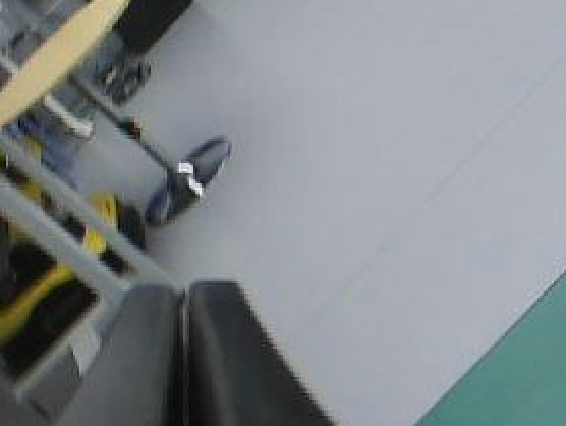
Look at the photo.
Next: point (x=363, y=288) or point (x=151, y=249), which is closer to the camera?
(A) point (x=151, y=249)
(B) point (x=363, y=288)
=> B
Range to point (x=3, y=351)?
(A) 346 cm
(B) 757 cm
=> A
Between point (x=227, y=374) and point (x=326, y=257), which is further from where the shot was taken?
(A) point (x=227, y=374)
(B) point (x=326, y=257)
=> B
Please compare point (x=281, y=298) and point (x=261, y=208) and say which is nearer to the camera.
(A) point (x=281, y=298)
(B) point (x=261, y=208)
=> A
From point (x=281, y=298), how far is point (x=227, y=374)?
(A) 61 cm
(B) 125 cm
(C) 253 cm
=> C
In three-dimensional space, how far apart are point (x=3, y=351) and point (x=363, y=288)?
(A) 162 cm
(B) 231 cm
=> A
Straight-line distance, point (x=261, y=208) to point (x=151, y=249)?
(A) 78 cm
(B) 110 cm
(C) 156 cm
(D) 55 cm
=> D
